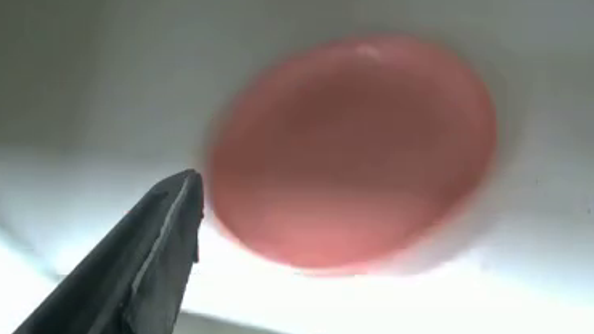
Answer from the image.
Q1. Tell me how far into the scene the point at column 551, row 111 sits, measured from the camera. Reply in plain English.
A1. Estimated at 30.7 cm.

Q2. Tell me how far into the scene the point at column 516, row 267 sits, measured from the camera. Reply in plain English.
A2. Estimated at 24.6 cm.

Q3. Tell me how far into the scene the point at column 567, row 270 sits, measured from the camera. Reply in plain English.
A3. Estimated at 23.8 cm.

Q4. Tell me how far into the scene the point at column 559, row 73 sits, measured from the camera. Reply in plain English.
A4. Estimated at 32.7 cm.

